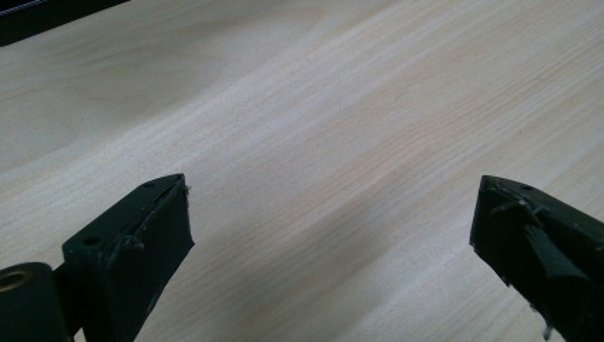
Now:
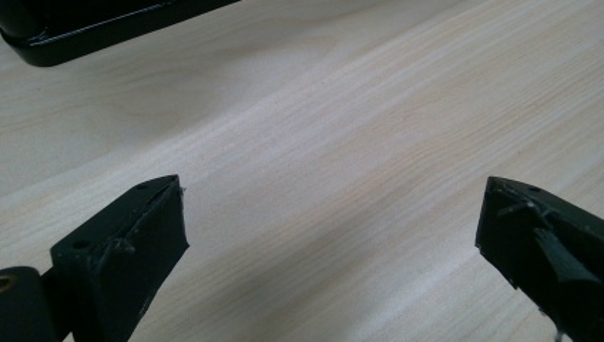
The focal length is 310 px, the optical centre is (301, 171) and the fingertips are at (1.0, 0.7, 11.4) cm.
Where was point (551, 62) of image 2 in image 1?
[557, 31]
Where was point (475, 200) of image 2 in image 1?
[472, 184]
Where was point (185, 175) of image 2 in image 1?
[157, 165]
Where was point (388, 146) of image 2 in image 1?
[379, 127]
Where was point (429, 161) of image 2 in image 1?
[423, 143]
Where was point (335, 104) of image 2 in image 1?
[321, 83]
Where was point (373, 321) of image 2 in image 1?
[364, 315]
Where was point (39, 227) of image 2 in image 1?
out of view
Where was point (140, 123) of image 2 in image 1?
[105, 108]
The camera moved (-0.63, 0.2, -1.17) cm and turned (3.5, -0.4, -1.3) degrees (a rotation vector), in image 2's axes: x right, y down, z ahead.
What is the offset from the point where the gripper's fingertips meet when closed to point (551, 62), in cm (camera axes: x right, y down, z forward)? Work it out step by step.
Same point in image 1: (557, 31)
Lens distortion: small
With the camera's turn undone = (557, 31) rotated by (-3.5, 0.4, 1.3) degrees = (557, 58)
Disparity in x = 557 − 551 = 6 px, too small to triangulate
Estimated depth ≈ 19.1 cm
Right of the camera = (x − centre x) × depth ÷ focal length = (551 − 301) × 19.1 ÷ 310 = 15.4 cm
Down from the camera = (y − centre y) × depth ÷ focal length = (62 − 171) × 19.1 ÷ 310 = -6.7 cm
From the fingertips = (right, down, depth) − fingertips = (15.4, -6.7, 19.1) − (1.0, 0.7, 11.4) = (14.4, -7.4, 7.7) cm
Would closing now pinch that exact spot? no
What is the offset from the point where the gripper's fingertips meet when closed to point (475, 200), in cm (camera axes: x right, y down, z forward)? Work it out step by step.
Same point in image 1: (472, 184)
Lens distortion: small
With the camera's turn undone = (472, 184) rotated by (-3.5, 0.4, 1.3) degrees = (475, 207)
Disparity in y = 207 − 200 = 7 px, too small to triangulate
Estimated depth ≈ 15.4 cm
Right of the camera = (x − centre x) × depth ÷ focal length = (475 − 301) × 15.4 ÷ 310 = 8.6 cm
Down from the camera = (y − centre y) × depth ÷ focal length = (200 − 171) × 15.4 ÷ 310 = 1.4 cm
From the fingertips = (right, down, depth) − fingertips = (8.6, 1.4, 15.4) − (1.0, 0.7, 11.4) = (7.6, 0.7, 4.0) cm
Would closing now pinch that exact spot? no
